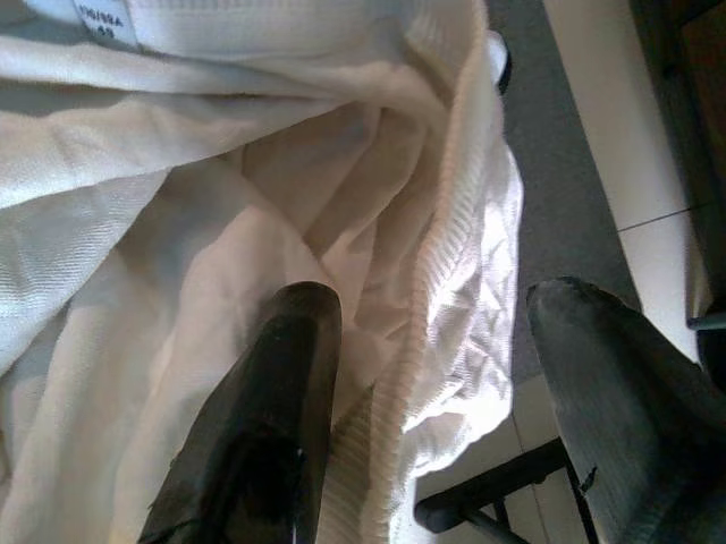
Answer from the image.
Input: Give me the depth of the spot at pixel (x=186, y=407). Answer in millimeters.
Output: 91 mm.
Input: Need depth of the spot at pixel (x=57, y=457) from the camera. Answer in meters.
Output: 0.090 m.
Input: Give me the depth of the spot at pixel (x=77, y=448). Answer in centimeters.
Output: 9.2 cm.
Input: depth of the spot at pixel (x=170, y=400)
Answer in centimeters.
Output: 9.2 cm.
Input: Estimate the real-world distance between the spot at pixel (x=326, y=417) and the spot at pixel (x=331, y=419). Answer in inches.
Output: 0.3 in.
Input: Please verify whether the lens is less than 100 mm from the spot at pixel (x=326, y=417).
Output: Yes.
